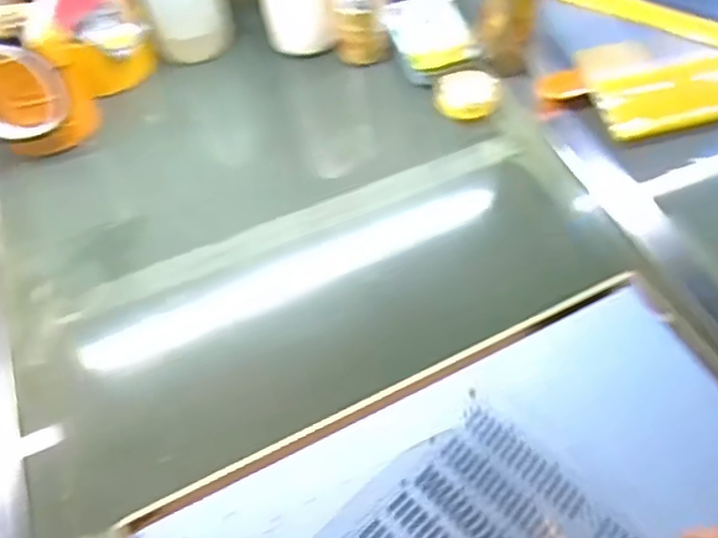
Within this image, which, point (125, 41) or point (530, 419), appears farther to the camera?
point (125, 41)

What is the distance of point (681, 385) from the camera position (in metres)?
0.463

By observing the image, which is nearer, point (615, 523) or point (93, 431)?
point (615, 523)

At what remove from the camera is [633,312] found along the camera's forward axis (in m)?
0.486

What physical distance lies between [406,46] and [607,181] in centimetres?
23.5

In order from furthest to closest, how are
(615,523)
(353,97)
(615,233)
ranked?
(353,97)
(615,233)
(615,523)

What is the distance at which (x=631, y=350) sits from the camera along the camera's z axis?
1.579 feet

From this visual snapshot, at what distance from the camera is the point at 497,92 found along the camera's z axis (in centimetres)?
63.0

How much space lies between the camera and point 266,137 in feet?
2.541

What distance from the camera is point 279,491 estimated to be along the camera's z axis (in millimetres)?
456

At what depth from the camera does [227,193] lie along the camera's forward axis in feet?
2.629

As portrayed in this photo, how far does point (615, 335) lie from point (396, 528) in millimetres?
204

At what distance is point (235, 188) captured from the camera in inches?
31.53

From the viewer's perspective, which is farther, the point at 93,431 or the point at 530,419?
the point at 93,431

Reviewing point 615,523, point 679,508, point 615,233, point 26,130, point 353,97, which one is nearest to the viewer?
point 615,523

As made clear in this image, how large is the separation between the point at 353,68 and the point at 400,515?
1.522 ft

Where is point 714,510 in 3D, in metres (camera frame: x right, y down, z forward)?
(0.228, 0.155, 0.438)

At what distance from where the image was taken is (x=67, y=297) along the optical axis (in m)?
0.564

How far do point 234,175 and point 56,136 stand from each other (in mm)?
210

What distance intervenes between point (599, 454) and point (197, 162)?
1.706ft

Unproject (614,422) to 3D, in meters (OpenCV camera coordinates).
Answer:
(0.177, 0.106, 0.475)

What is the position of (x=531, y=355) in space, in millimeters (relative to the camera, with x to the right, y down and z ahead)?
(125, 63, 500)

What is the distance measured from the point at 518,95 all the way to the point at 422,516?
394mm
